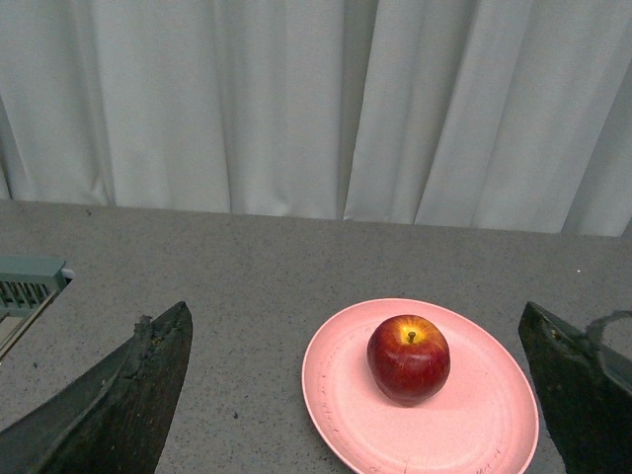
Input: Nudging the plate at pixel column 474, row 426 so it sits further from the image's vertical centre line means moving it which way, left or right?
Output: Right
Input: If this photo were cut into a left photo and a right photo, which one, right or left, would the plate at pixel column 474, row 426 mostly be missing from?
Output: Left
